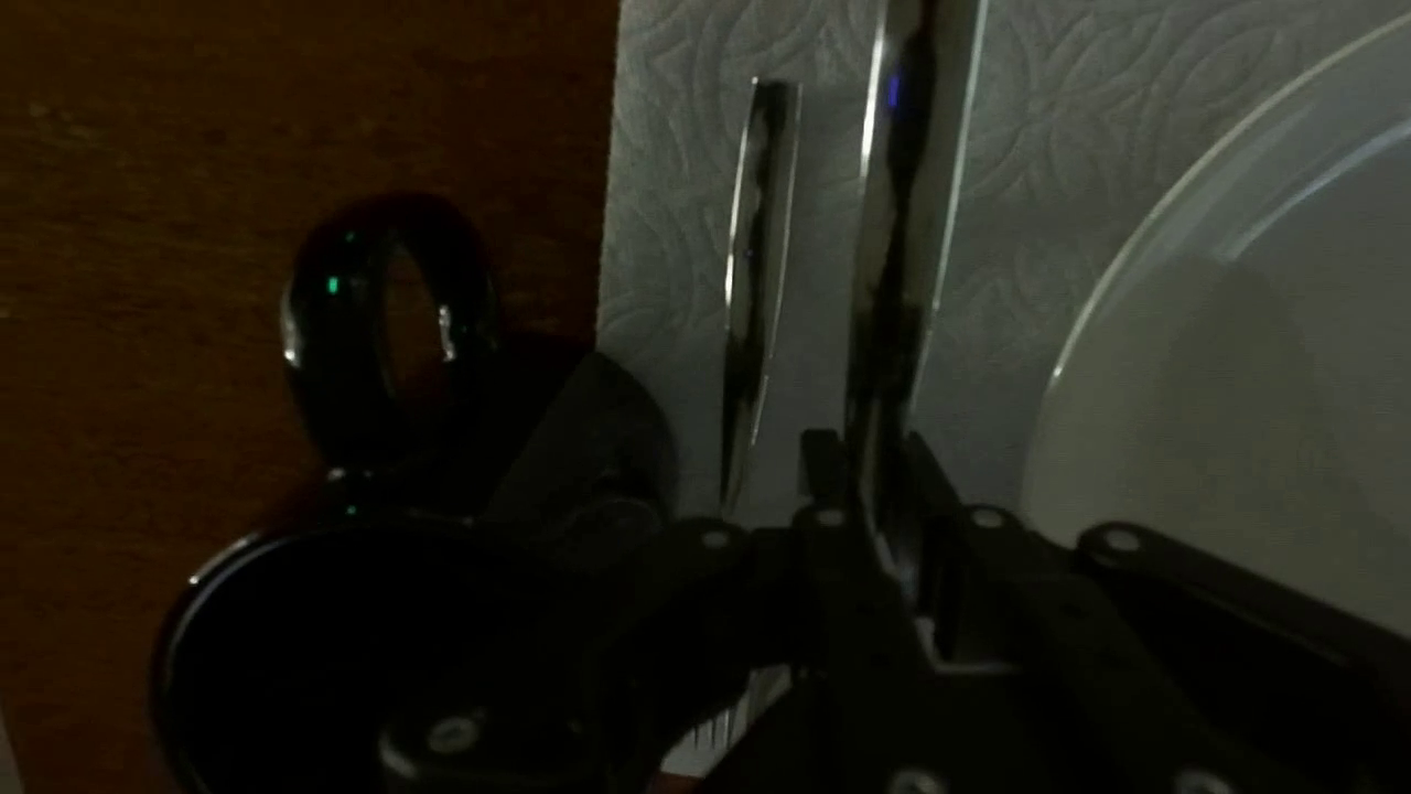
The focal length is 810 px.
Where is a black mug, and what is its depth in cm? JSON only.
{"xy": [487, 497], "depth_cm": 12.2}
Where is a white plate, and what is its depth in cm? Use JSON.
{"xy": [1221, 433], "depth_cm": 19.7}
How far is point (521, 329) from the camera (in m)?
0.204
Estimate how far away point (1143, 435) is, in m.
0.191
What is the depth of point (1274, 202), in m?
0.177
